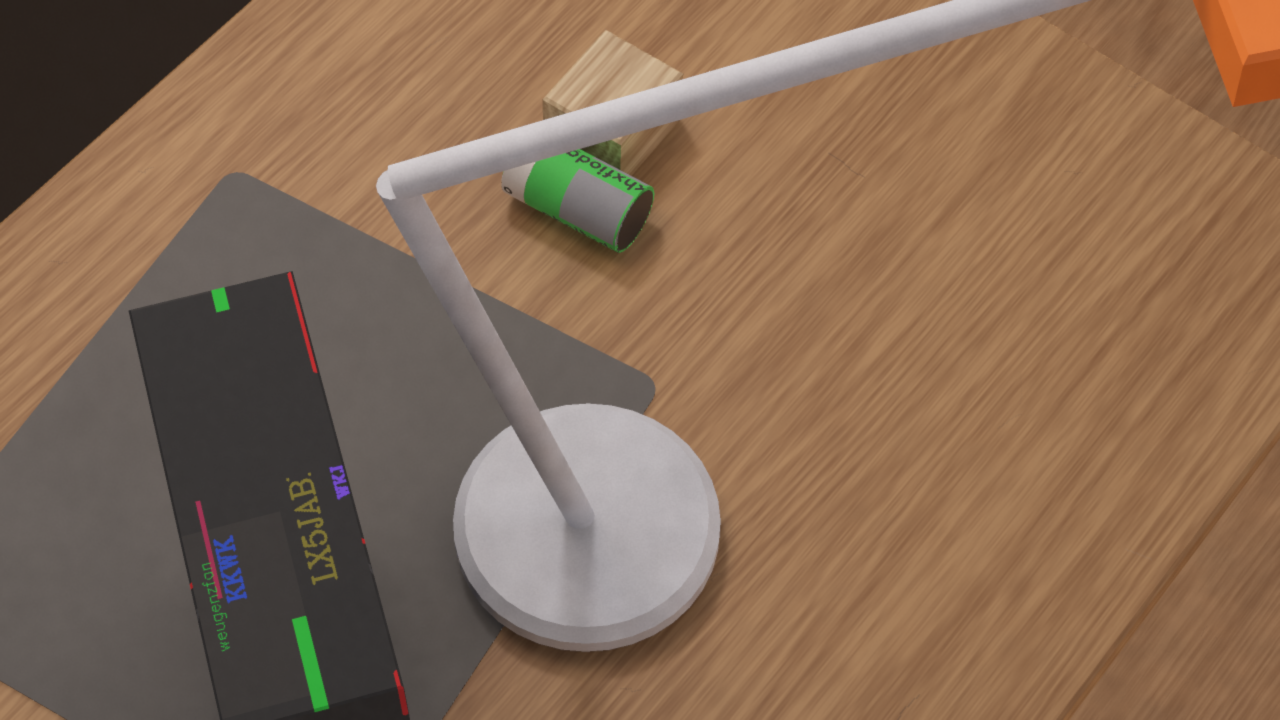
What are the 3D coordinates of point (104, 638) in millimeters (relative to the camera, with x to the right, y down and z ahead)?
(-218, 114, 962)

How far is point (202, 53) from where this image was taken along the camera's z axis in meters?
1.115

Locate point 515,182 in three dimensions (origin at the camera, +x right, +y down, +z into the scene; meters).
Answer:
(-0.056, -0.079, 1.052)

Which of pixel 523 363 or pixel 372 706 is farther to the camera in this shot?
pixel 523 363

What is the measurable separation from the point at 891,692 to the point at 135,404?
13.59 inches

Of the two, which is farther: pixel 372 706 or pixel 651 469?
pixel 651 469

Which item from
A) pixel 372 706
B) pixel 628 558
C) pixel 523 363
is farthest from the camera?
pixel 523 363

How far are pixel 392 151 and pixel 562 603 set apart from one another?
25.1cm

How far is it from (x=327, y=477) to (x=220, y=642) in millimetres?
65

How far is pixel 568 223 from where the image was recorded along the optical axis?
1051 mm

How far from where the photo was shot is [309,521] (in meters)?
0.754

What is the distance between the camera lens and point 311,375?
2.564 feet

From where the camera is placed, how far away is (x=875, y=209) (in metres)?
1.075

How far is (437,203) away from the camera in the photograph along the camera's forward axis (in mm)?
1073

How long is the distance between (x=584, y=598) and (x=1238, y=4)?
38.0 centimetres

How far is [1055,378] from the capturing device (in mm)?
1031

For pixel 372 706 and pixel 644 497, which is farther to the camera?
pixel 644 497

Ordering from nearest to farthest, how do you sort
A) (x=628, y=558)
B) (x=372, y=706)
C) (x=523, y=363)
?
1. (x=372, y=706)
2. (x=628, y=558)
3. (x=523, y=363)

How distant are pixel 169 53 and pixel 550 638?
0.856 metres

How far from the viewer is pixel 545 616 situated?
0.950 metres

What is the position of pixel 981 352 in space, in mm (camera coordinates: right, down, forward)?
(150, -3, 1037)

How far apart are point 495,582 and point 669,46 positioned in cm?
29.9

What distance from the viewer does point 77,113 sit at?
162.9cm
